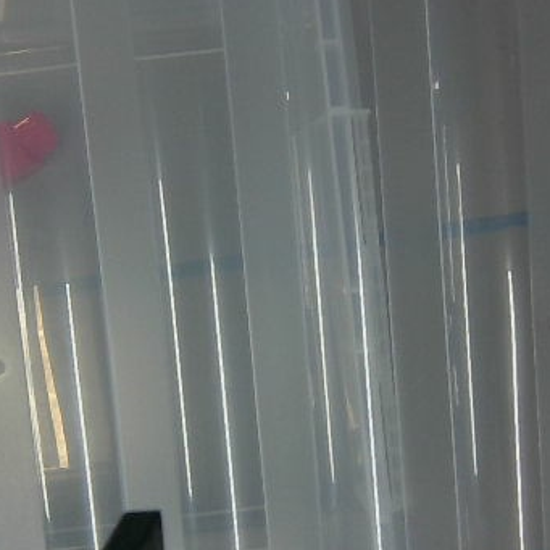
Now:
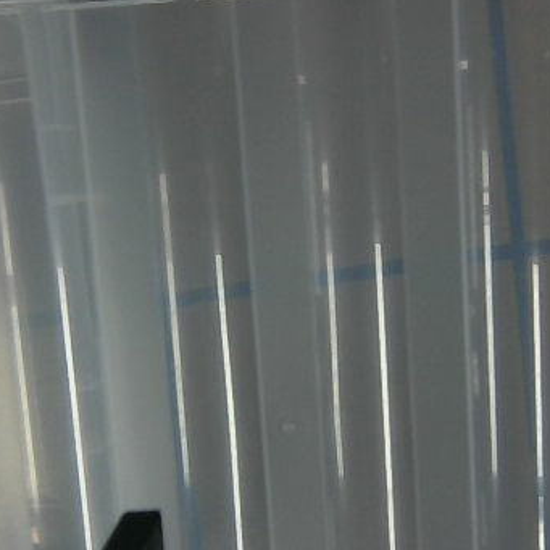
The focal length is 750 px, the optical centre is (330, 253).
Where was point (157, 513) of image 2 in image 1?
on the gripper
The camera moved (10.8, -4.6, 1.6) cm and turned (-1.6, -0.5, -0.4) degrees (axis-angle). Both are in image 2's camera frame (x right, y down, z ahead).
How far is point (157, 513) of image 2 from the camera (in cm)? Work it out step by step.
Same point in image 1: it moves with the camera, so can't triangulate
Estimated depth ≈ 14.7 cm
